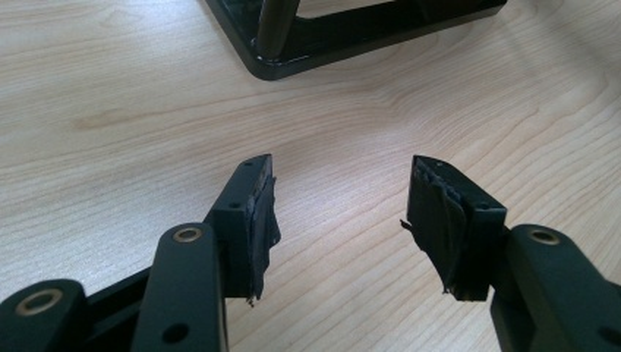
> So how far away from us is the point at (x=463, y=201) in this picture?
Looks like 3.0 inches.
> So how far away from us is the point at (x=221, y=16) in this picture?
Looks like 7.4 inches.
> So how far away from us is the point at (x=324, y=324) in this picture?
Looks like 5.6 inches.
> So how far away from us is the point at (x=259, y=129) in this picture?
Looks like 6.8 inches.
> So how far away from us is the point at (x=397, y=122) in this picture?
Looks like 8.1 inches.
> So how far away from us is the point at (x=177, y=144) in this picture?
Looks like 6.1 inches.
